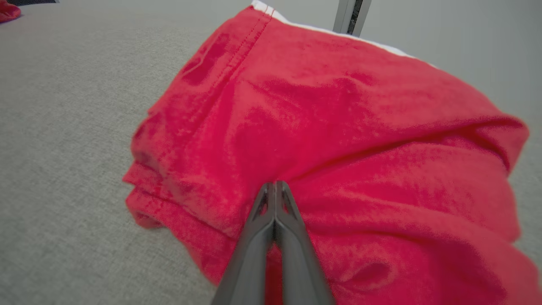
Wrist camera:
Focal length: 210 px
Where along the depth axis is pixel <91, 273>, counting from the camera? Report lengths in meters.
0.084 meters

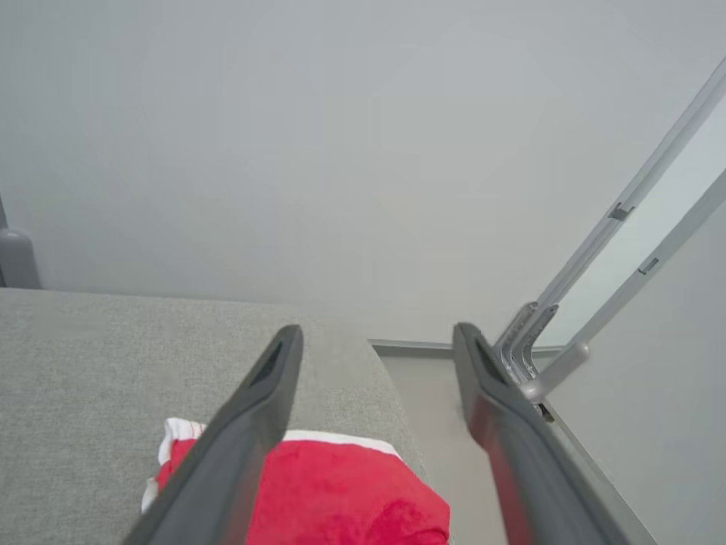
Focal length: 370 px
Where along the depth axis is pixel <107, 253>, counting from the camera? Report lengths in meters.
0.559 meters

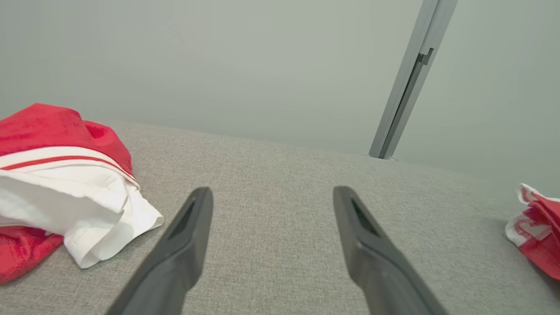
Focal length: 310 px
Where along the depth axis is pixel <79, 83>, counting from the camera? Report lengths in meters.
0.635 meters

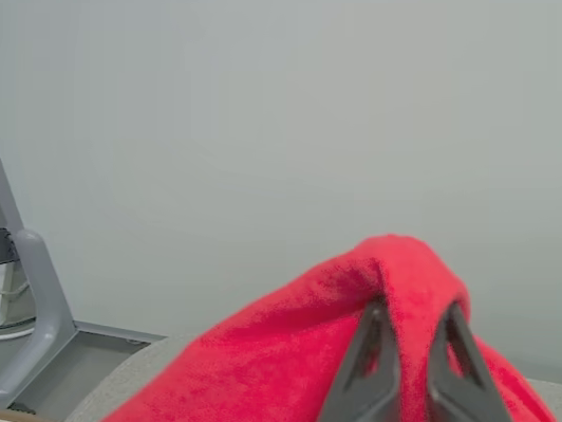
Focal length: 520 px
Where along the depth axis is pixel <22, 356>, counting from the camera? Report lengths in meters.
0.828 meters

